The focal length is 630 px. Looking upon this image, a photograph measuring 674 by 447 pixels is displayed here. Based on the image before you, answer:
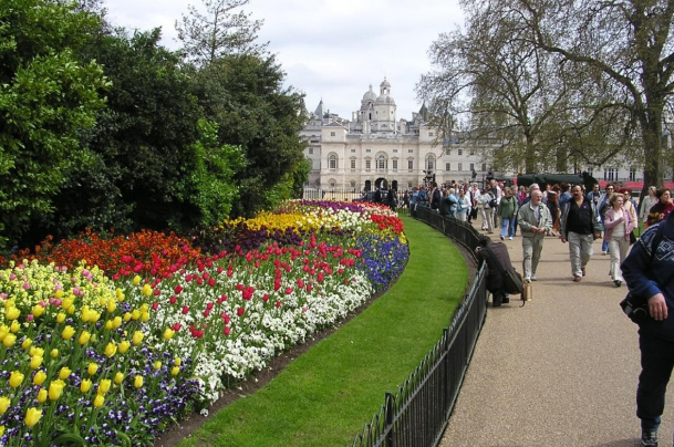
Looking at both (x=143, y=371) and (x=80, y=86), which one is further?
(x=80, y=86)

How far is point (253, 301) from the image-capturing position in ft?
22.4

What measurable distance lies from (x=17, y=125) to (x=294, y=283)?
364 centimetres

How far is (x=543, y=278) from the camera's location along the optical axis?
11.5m

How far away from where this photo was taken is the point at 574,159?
2630 centimetres

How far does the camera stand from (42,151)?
752 centimetres

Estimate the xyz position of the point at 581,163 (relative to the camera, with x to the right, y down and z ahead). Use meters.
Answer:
(10.83, -2.67, 27.89)

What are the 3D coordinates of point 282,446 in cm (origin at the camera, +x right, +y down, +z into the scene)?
(-37, 150, 425)

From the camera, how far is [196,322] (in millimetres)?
5789

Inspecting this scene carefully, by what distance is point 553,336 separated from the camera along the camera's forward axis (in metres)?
7.35

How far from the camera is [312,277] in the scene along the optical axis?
817 cm

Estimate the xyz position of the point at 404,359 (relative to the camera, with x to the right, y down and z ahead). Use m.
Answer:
(0.66, 1.33, 6.21)

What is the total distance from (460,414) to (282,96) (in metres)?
17.9

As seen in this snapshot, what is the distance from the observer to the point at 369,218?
1592 centimetres

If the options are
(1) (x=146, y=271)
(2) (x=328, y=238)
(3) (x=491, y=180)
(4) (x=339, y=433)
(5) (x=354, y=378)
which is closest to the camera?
(4) (x=339, y=433)

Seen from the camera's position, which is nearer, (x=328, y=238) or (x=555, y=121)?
(x=328, y=238)

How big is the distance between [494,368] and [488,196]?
15.2 m

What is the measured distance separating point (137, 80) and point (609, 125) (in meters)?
18.5

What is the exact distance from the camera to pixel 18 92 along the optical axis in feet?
23.5

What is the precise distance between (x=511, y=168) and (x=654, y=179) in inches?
387

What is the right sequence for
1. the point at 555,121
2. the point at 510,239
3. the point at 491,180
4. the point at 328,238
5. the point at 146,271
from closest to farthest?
the point at 146,271 < the point at 328,238 < the point at 510,239 < the point at 491,180 < the point at 555,121

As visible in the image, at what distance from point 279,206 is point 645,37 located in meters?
13.1

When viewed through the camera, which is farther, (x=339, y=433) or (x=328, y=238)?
(x=328, y=238)
